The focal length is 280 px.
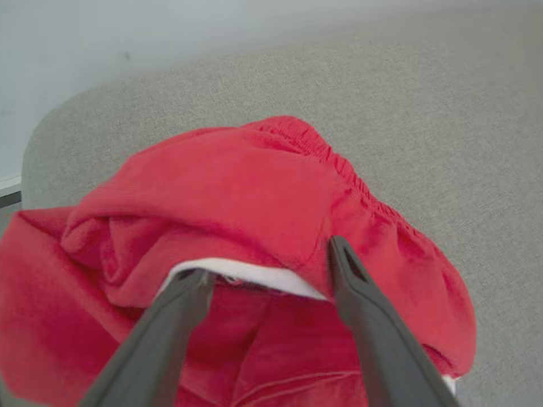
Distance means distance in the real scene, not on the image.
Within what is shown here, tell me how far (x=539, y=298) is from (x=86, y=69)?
0.52 m

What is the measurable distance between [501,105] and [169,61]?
0.39 metres

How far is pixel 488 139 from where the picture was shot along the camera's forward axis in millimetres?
254

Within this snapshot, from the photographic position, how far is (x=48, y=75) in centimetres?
33.6

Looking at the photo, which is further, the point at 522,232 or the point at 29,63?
the point at 29,63

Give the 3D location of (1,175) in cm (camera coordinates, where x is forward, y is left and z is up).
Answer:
(45.5, 45.1, 4.7)

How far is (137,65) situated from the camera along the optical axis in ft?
1.20

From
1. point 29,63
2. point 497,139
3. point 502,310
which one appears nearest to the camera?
point 502,310

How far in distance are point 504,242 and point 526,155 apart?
0.320ft

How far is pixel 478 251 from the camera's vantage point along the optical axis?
21.0cm

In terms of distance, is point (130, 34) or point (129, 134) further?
point (130, 34)

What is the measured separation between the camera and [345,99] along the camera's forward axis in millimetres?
260

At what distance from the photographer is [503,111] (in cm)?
27.1

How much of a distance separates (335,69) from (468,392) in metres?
0.29

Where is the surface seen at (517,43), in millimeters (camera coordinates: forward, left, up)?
(318, -290, 189)

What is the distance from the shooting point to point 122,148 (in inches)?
9.04

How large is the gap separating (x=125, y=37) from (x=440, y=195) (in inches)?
14.66

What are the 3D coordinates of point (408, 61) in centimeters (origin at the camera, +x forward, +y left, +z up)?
(28.6, -13.9, 14.5)

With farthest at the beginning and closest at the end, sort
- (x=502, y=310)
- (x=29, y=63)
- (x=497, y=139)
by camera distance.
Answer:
1. (x=29, y=63)
2. (x=497, y=139)
3. (x=502, y=310)

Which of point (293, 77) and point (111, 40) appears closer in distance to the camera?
point (293, 77)

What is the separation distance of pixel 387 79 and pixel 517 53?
0.596ft

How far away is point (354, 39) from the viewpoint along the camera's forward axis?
292mm

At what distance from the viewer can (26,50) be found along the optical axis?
30.2 centimetres
